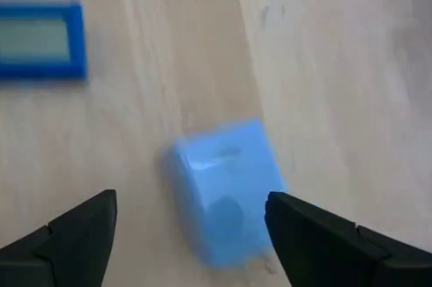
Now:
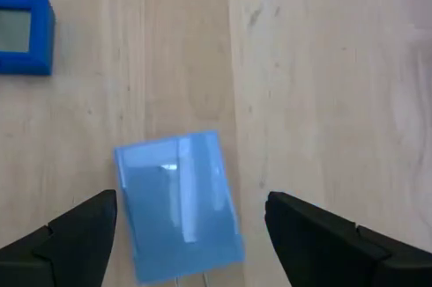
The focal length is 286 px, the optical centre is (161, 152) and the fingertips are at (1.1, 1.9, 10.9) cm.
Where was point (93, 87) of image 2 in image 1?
[130, 89]
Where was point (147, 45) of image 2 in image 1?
[173, 46]
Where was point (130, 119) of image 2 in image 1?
[168, 117]
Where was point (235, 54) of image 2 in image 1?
[252, 50]
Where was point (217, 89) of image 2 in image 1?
[241, 85]
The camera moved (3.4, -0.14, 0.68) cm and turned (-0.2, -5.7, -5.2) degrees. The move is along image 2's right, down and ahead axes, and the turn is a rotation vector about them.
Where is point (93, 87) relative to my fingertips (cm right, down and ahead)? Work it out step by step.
Same point in image 1: (130, 89)
Lens distortion: small
With the camera's turn undone = (130, 89) rotated by (0.2, 5.7, 5.2) degrees = (164, 87)
Disparity in x = 164 − 93 = 71 px
Pixels from centre = 164 − 161 = 3 px
Depth = (focal length × move right − pixels from centre × move ahead) / disparity = (286 × 3.4 − 3 × 0.68) / 71 = (972.4 − 2.04) / 71 = 970.36 / 71 = 13.7 cm
Right of the camera = (x − centre x) × depth / focal length = (93 − 161) × 13.7 / 286 = -3.3 cm
Down from the camera = (y − centre y) × depth / focal length = (87 − 152) × 13.7 / 286 = -3.1 cm
From the fingertips = (right, down, depth) − fingertips = (-3.3, -3.1, 13.7) − (1.1, 1.9, 10.9) = (-4.4, -5.0, 2.8) cm
Would closing now pinch that exact spot? no
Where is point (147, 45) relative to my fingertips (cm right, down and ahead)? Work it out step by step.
Same point in image 1: (173, 46)
Lens distortion: small
With the camera's turn undone = (173, 46) rotated by (0.2, 5.7, 5.2) degrees = (211, 47)
Disparity in x = 211 − 147 = 64 px
Pixels from centre = 211 − 161 = 50 px
Depth = (focal length × move right − pixels from centre × move ahead) / disparity = (286 × 3.4 − 50 × 0.68) / 64 = (972.4 − 34) / 64 = 938.4 / 64 = 14.7 cm
Right of the camera = (x − centre x) × depth / focal length = (147 − 161) × 14.7 / 286 = -0.7 cm
Down from the camera = (y − centre y) × depth / focal length = (45 − 152) × 14.7 / 286 = -5.5 cm
From the fingertips = (right, down, depth) − fingertips = (-0.7, -5.5, 14.7) − (1.1, 1.9, 10.9) = (-1.8, -7.4, 3.8) cm
Would closing now pinch that exact spot? no
